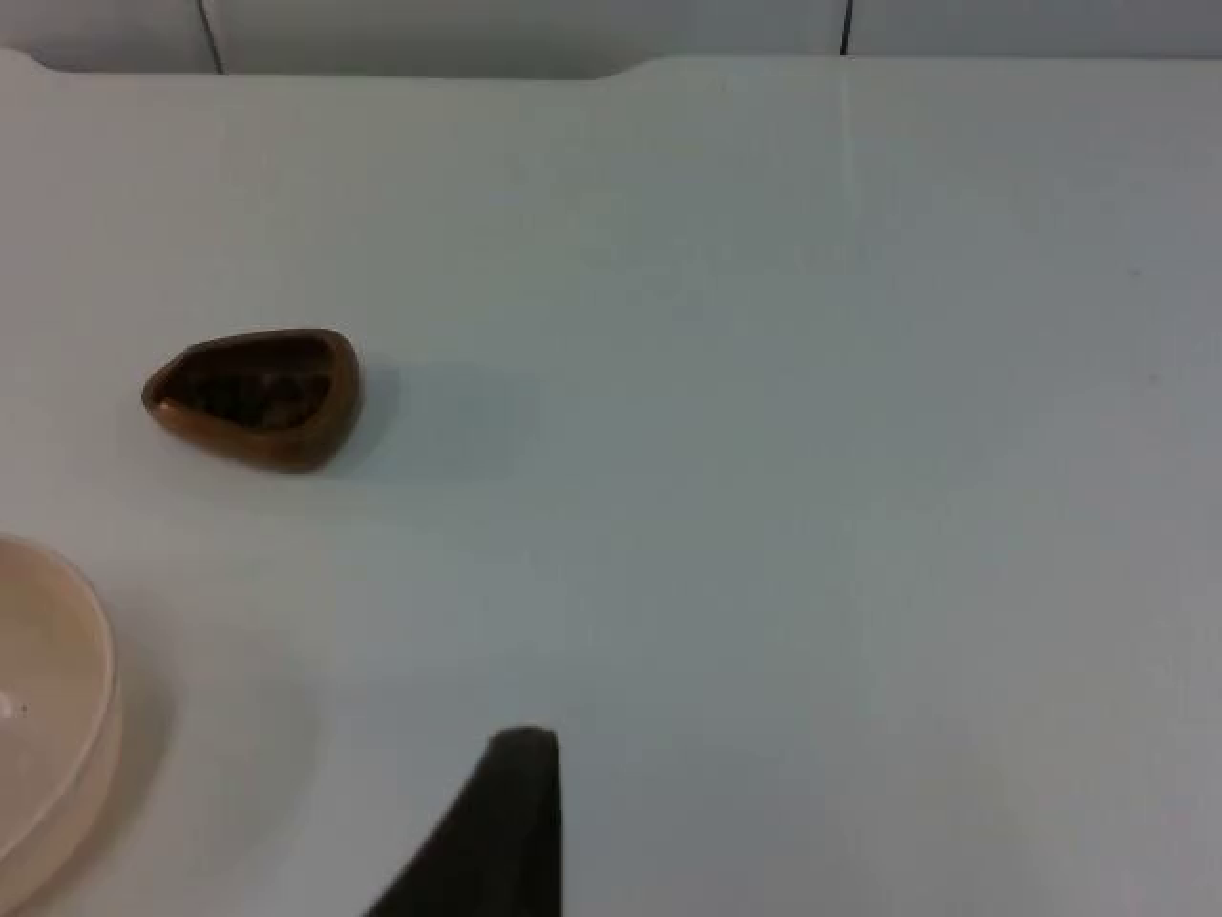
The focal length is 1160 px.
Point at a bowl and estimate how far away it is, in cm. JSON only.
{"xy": [62, 721], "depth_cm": 43.9}
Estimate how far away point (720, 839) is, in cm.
40.1
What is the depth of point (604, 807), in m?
0.411
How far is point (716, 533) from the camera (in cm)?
48.7
